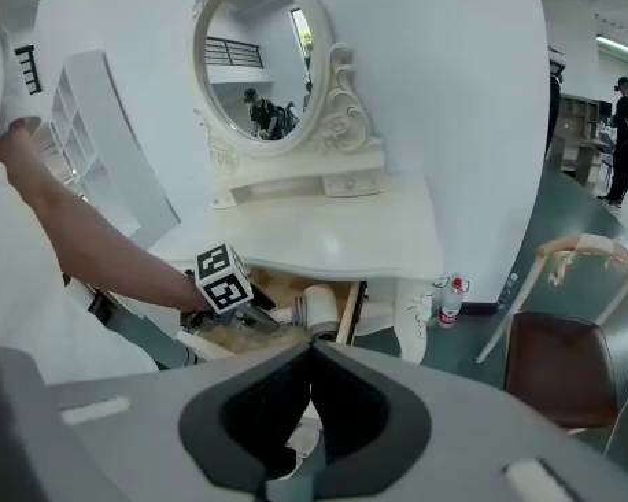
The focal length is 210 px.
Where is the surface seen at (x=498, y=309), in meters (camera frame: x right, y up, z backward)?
(0.991, -0.320, -0.882)

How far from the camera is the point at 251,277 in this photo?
58.2cm

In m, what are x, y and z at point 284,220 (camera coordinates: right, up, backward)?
(-0.088, 0.092, -0.604)

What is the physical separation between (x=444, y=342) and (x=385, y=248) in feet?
2.894

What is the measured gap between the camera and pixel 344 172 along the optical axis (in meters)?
0.548

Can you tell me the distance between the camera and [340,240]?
0.454 m

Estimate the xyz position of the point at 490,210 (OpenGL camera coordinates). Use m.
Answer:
(0.638, 0.142, -0.611)

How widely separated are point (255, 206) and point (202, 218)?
0.902ft

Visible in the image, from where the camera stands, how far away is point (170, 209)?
4.192 feet

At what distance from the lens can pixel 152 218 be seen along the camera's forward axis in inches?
45.66

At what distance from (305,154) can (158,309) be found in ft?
4.553

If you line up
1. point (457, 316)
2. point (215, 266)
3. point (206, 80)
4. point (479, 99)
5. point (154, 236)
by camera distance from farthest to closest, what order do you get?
point (154, 236) → point (457, 316) → point (206, 80) → point (479, 99) → point (215, 266)

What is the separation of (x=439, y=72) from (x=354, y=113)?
0.281m

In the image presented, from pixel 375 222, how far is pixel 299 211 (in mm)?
243

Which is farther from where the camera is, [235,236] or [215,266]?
[235,236]

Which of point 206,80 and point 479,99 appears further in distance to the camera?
point 206,80

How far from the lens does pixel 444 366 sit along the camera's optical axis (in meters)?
0.823

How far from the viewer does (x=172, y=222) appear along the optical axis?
1.298m

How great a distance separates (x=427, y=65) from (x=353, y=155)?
353 millimetres

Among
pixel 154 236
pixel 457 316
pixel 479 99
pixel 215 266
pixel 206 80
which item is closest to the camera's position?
pixel 215 266

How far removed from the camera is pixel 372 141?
588mm

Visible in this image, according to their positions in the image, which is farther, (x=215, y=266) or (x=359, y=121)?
(x=359, y=121)

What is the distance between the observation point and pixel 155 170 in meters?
1.102
